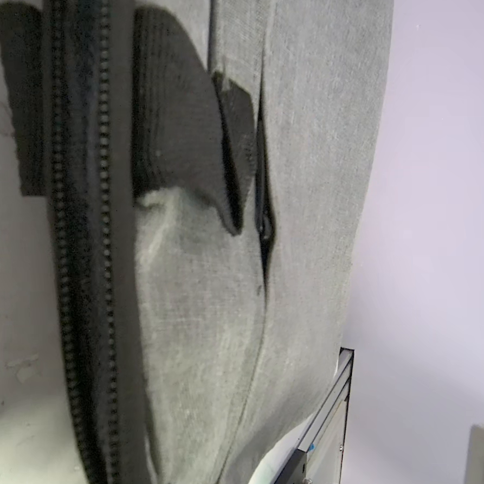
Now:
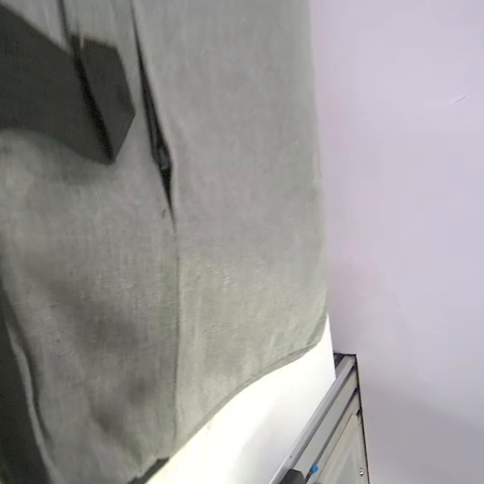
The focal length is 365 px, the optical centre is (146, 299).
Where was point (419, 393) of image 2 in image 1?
[403, 389]
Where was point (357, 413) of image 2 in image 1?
[345, 399]
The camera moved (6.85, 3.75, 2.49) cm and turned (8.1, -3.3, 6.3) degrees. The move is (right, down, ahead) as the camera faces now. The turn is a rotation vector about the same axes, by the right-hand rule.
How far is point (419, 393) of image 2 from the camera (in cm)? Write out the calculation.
Match in image 1: (403, 389)
Lens distortion: small, but non-square pixels can throw off triangulation
Depth by eye ≈ 43.0 cm
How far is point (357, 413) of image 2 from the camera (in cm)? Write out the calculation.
Match in image 1: (345, 399)
Lens distortion: small, but non-square pixels can throw off triangulation
Depth by eye ≈ 48.0 cm
